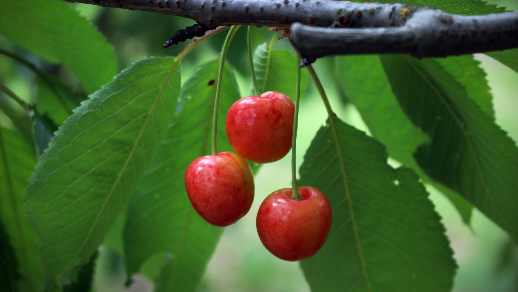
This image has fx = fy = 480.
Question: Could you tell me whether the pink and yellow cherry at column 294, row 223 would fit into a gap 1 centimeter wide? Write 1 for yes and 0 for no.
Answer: 0

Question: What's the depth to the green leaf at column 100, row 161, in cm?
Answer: The green leaf at column 100, row 161 lies at roughly 14.8 centimeters from the camera.

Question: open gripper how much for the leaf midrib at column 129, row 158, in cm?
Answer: The leaf midrib at column 129, row 158 is approximately 0.1 centimeters in width.

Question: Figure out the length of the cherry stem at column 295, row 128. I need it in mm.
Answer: The longest visible dimension of the cherry stem at column 295, row 128 is 40 millimeters.

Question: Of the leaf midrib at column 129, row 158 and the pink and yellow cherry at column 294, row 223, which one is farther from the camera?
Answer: Comparing the pink and yellow cherry at column 294, row 223 with the leaf midrib at column 129, row 158, the object at greater depth is the leaf midrib.

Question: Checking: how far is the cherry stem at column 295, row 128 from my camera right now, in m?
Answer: The cherry stem at column 295, row 128 lies at roughly 0.131 meters from the camera.

